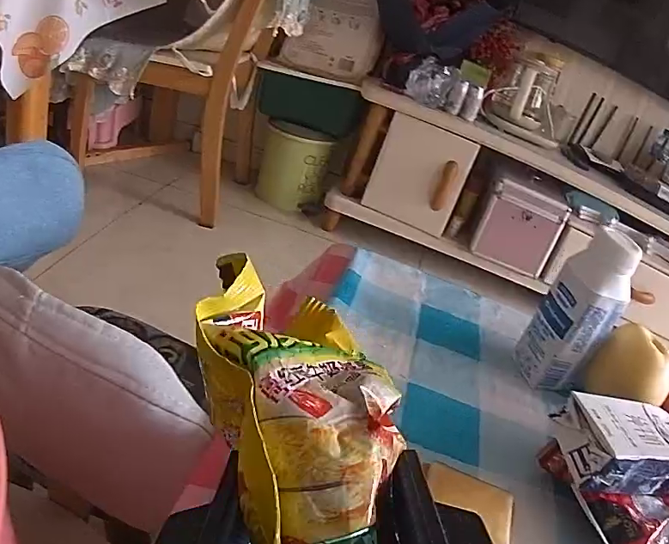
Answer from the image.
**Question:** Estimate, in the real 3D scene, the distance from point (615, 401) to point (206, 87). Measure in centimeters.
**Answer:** ~115.7 cm

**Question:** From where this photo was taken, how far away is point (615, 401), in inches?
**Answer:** ~11.7 in

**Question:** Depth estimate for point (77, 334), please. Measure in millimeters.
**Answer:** ~282 mm

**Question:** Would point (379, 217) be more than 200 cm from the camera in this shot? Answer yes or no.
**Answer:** no

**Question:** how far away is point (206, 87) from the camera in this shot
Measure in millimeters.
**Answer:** ~1203 mm

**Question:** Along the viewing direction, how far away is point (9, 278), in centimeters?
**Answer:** ~29.5 cm

